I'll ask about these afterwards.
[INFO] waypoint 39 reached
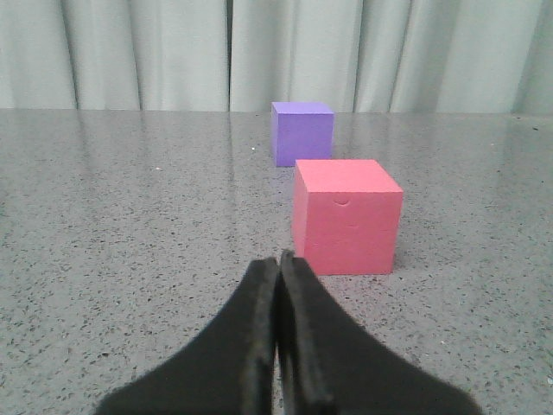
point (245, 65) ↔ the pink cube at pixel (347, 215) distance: 0.48 m
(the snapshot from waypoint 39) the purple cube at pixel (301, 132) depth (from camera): 0.45 m
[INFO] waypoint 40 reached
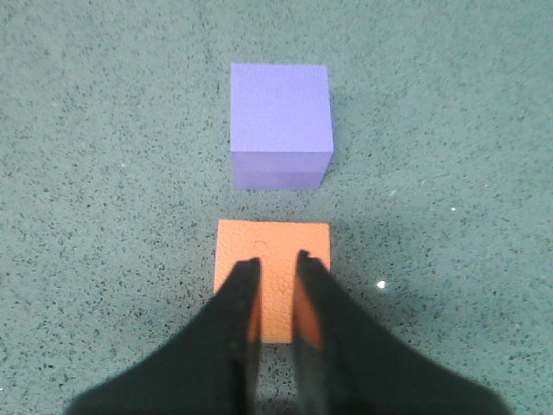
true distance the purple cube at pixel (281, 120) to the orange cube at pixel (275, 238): 0.07 m
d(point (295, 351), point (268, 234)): 0.11 m
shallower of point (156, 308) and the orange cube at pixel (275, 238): the orange cube at pixel (275, 238)
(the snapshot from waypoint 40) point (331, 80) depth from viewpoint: 0.34 m
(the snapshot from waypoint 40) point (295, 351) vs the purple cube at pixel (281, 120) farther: the purple cube at pixel (281, 120)
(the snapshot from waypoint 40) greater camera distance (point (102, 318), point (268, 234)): point (102, 318)
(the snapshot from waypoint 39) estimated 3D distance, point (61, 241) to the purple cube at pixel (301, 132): 0.25 m
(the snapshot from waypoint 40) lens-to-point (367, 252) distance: 0.29 m
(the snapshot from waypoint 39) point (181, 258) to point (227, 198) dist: 0.10 m
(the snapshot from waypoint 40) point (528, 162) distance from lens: 0.32 m
